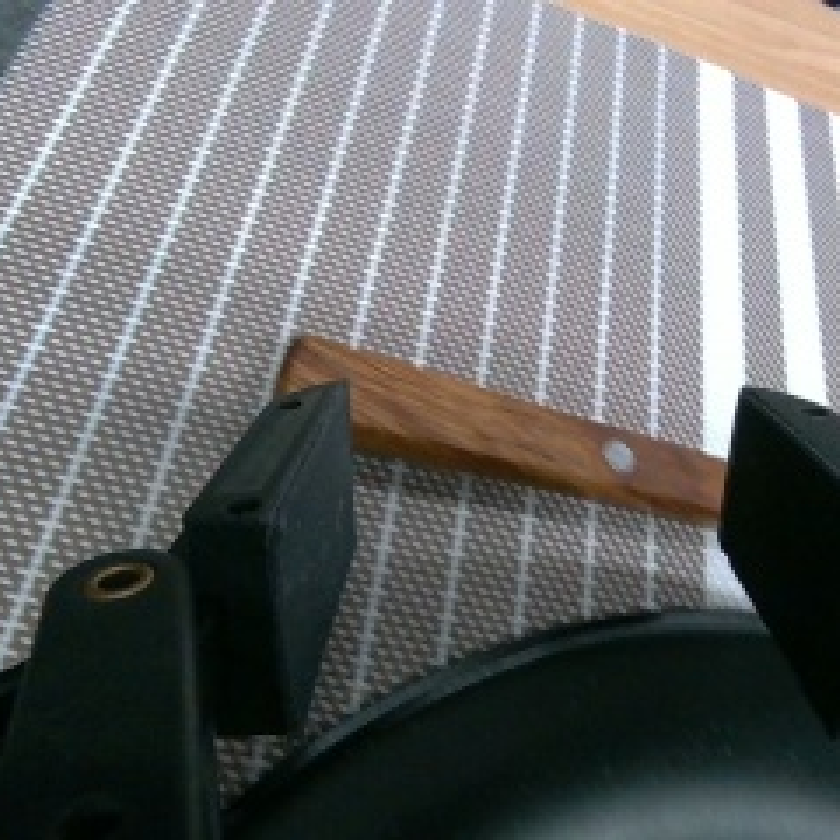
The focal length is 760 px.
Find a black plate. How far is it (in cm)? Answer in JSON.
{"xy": [624, 726], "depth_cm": 11.1}
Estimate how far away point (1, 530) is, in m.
0.115
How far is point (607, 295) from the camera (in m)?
0.171
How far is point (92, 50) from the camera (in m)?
0.156
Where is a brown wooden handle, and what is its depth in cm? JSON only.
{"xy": [432, 421], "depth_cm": 13.1}
